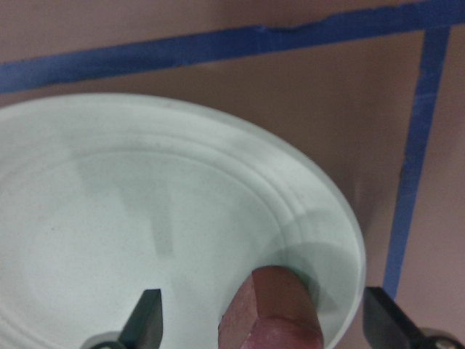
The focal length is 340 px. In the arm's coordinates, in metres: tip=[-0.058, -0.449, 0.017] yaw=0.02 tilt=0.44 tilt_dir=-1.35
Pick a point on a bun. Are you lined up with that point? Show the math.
Bun: at (272, 309)
Going straight down, the gripper lands at: (260, 296)
Offset right in the picture ≈ 0.003 m
Offset up in the picture ≈ 0.010 m (measured parallel to the ground, though from here the point appears below the landing spot)
Picture right, in the arm's axes = (cos(yaw), sin(yaw)) = (cos(0.02), sin(0.02)) = (1.000, 0.020)
Picture up, in the arm's axes = (-sin(yaw), cos(yaw)) = (-0.020, 1.000)
Move = offset right · picture right + offset up · picture up = 0.003 · (1.000, 0.020) + 0.010 · (-0.020, 1.000) = (0.003, 0.010) m
New position = tip + move = (-0.058, -0.449) + (0.003, 0.010) = (-0.055, -0.439) m
Distance to move = √(0.003² + 0.010²) = 0.010 m
Lined up (within 0.02 m)? 0.010 < 0.02, so yes
